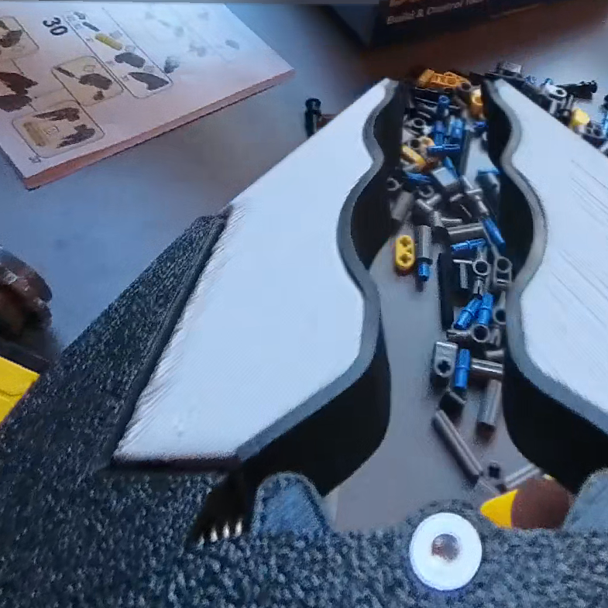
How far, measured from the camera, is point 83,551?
68 mm

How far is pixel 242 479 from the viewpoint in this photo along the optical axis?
0.233 feet

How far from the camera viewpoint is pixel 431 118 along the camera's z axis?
0.955 feet

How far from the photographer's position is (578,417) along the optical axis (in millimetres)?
67

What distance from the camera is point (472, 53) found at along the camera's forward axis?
0.325m

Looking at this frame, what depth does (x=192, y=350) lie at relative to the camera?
0.082 m

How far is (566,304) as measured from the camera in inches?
3.01

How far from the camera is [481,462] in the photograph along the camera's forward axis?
0.220 m
